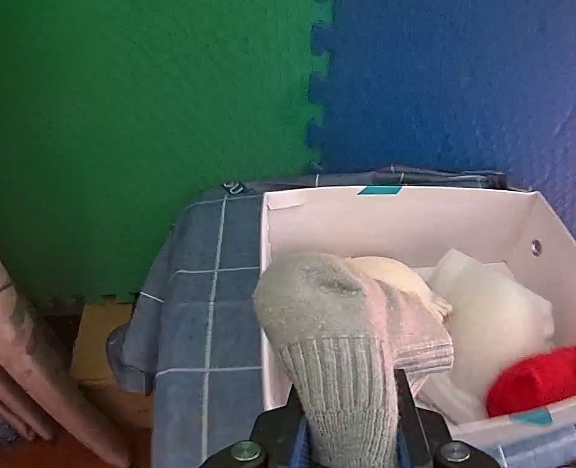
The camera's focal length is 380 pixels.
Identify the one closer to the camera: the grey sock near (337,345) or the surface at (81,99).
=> grey sock near (337,345)
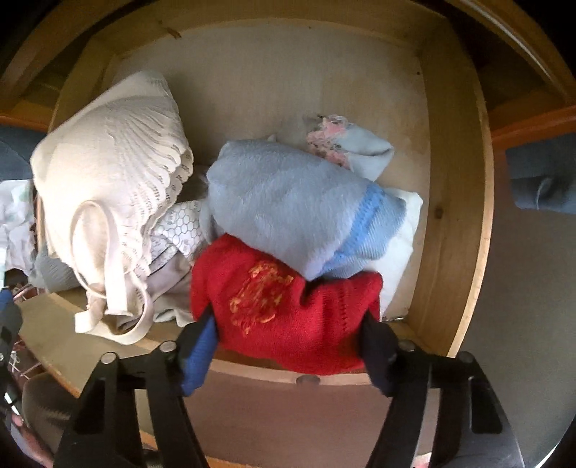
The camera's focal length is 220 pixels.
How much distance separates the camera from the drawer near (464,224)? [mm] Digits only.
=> 143
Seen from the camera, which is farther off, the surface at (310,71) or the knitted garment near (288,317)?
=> surface at (310,71)
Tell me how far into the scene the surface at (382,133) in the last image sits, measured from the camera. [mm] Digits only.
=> 190
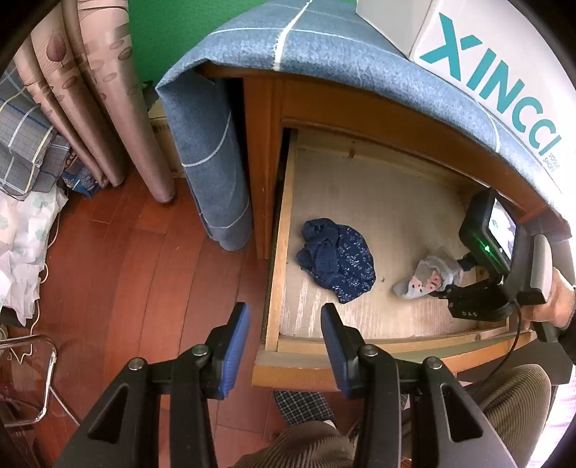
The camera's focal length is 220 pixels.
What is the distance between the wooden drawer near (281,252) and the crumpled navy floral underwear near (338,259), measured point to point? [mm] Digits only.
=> 76
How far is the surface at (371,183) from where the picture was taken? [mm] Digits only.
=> 317
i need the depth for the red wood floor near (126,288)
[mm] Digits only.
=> 476
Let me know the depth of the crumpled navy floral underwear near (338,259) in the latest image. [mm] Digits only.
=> 243
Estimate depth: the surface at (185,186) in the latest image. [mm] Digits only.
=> 585
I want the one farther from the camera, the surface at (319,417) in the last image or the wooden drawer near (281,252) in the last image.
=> surface at (319,417) in the last image
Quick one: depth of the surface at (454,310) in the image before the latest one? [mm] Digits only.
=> 143
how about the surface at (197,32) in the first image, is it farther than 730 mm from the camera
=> nope
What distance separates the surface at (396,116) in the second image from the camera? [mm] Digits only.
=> 186
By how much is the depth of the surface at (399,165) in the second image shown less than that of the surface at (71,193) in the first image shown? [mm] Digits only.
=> 362
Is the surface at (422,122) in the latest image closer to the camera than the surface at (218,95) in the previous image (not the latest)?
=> yep
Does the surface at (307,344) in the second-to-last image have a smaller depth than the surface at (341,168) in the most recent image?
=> yep
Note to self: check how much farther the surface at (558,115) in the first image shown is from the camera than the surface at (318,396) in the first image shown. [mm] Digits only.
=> 350
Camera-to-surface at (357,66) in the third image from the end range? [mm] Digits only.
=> 437
